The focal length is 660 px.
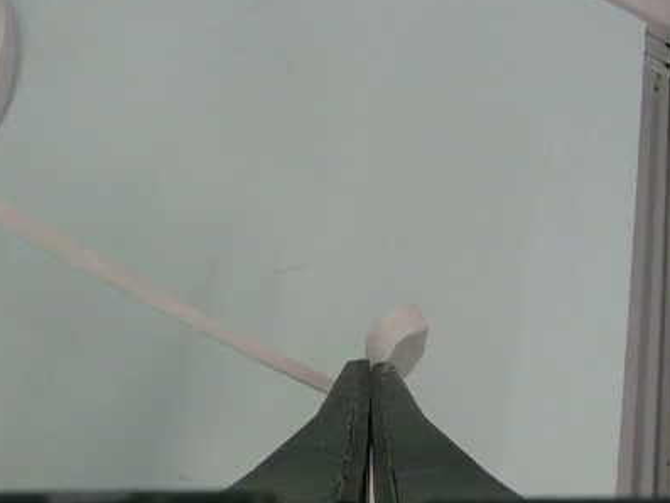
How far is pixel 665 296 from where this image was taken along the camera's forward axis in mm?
528

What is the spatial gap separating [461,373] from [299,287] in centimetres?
11.9

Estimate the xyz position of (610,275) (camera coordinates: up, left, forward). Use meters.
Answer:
(-0.019, -0.211, 0.494)

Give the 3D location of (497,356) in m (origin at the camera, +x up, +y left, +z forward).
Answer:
(-0.071, -0.109, 0.437)

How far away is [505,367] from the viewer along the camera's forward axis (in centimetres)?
43.5

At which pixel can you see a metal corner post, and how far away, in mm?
[650, 259], 532 mm

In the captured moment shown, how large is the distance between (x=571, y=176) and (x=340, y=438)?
0.478 meters

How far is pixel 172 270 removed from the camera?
398 mm

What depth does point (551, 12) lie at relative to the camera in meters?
0.602

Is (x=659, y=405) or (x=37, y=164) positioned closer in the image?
(x=37, y=164)

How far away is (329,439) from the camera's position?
9.4 cm

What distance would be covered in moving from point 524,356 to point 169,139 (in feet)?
0.904

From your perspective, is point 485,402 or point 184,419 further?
point 485,402

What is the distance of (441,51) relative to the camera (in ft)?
1.768

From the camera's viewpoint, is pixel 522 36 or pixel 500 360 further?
pixel 522 36

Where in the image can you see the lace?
[83,259]

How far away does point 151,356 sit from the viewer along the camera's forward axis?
1.226ft

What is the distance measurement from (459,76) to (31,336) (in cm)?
36.5

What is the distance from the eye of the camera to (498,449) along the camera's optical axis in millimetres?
409
